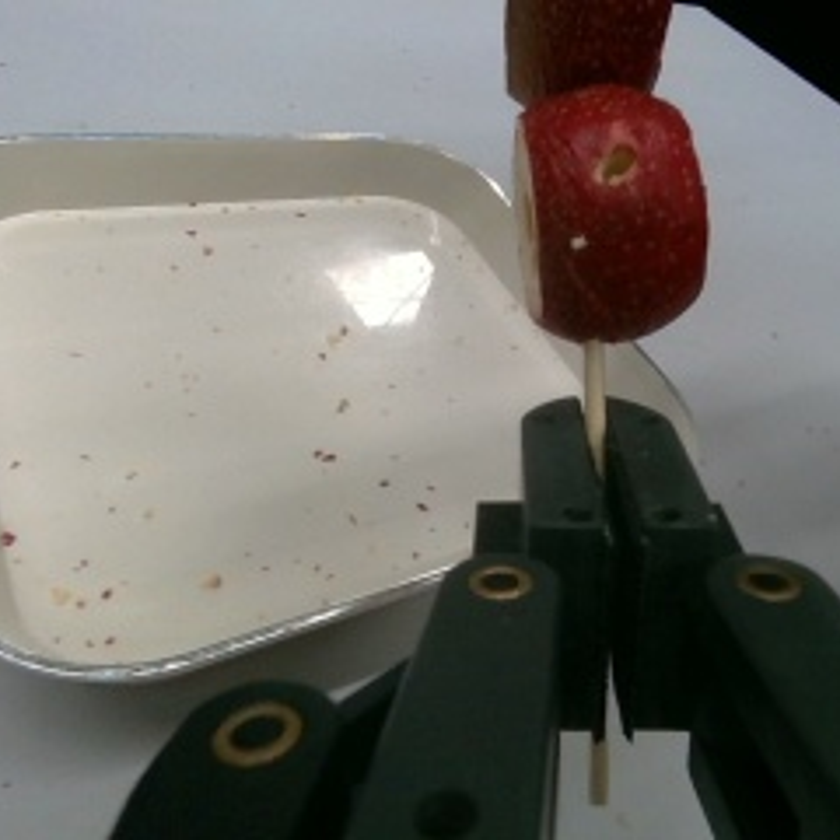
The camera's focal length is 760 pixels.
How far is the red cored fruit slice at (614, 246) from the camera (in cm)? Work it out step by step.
Physical span ≈ 2.8 cm
Endpoints: (600, 89), (623, 336)
Span in pixels = √((623 − 600)² + (336 − 89)²) = 248 px
Distance = focal length × physical span / span in pixels = 760 × 2.8 / 248 = 8.6 cm
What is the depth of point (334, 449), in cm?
16.6
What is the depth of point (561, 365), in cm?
20.9
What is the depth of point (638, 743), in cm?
13.8
